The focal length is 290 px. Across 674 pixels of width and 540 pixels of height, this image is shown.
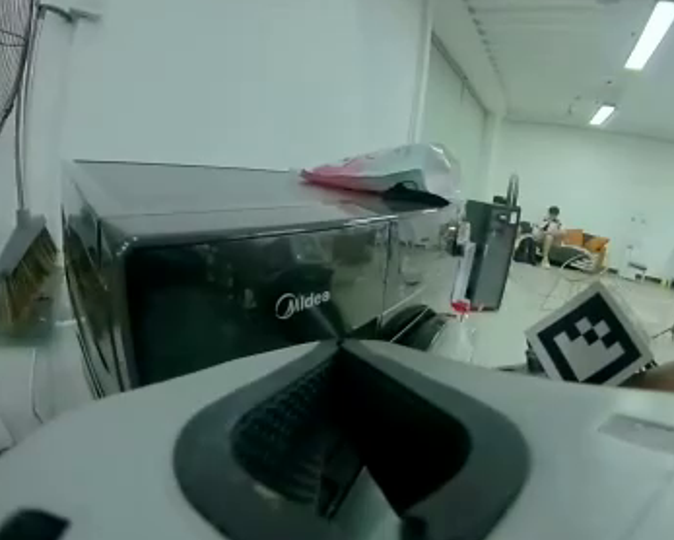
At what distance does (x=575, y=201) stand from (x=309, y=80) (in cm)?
541.9

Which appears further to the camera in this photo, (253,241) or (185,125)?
(185,125)

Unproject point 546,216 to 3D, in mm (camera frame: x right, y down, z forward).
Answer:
(3760, -798, 4588)

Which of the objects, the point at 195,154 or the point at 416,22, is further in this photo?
the point at 416,22

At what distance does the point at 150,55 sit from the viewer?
1.834 ft

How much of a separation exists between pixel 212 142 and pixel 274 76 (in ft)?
1.156

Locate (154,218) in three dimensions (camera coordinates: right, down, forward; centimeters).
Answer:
(-9.4, -2.3, 13.5)

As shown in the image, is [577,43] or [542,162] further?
[542,162]

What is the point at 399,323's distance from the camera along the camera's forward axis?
329mm

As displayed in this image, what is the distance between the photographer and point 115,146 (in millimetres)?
599

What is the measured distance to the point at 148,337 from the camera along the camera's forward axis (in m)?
0.119

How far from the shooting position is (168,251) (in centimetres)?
11.6

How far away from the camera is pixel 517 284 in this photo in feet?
11.355

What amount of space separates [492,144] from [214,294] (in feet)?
18.007

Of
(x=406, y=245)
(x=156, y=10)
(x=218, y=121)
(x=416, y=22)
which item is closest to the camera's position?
(x=406, y=245)

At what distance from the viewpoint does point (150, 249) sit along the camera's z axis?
0.359 ft

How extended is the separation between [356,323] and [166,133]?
785 mm

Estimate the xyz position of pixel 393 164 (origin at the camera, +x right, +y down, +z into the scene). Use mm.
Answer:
(81, -146, 388)

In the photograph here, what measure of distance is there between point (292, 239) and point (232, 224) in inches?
1.40

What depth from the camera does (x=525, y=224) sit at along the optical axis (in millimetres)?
4805

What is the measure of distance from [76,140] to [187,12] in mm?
480

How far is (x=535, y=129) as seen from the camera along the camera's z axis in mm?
4275

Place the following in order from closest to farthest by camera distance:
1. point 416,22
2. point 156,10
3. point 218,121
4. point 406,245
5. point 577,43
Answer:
point 406,245 < point 156,10 < point 218,121 < point 416,22 < point 577,43
